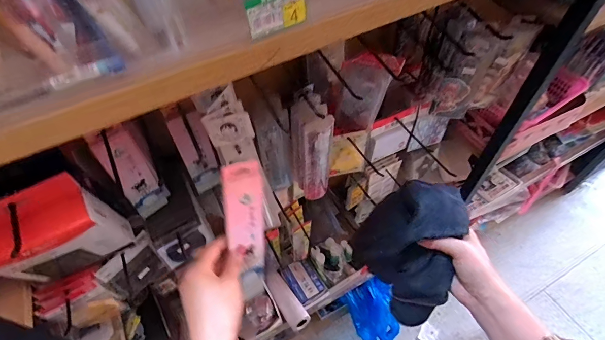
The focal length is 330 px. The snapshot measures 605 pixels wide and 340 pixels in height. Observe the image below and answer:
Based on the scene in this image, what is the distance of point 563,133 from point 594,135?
0.763 feet

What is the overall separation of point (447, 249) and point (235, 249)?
0.822 feet

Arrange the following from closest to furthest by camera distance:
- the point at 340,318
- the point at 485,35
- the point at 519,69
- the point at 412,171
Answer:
the point at 485,35
the point at 519,69
the point at 412,171
the point at 340,318

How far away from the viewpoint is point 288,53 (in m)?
0.285

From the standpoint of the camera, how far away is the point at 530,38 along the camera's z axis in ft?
1.869

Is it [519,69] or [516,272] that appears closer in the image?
[519,69]

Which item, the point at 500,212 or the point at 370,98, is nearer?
the point at 370,98

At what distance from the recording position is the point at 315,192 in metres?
0.591

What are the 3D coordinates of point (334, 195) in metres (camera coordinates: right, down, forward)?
(0.097, 0.077, 1.025)

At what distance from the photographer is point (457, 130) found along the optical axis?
867mm

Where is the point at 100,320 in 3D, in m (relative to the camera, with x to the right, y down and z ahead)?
(-0.409, 0.305, 0.676)

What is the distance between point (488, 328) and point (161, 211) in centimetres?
50.4

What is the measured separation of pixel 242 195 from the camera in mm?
378

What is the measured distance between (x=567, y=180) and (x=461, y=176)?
3.185ft

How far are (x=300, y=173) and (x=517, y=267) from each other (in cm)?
131.1

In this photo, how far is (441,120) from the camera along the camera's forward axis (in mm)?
803

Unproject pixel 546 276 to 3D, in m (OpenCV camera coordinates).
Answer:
(1.017, 0.442, 1.387)

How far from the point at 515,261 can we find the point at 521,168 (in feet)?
1.617

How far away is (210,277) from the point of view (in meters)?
0.353

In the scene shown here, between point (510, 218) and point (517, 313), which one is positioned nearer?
point (517, 313)

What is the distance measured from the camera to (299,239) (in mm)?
829

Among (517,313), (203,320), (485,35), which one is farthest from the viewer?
(485,35)

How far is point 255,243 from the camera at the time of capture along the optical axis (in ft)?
1.378
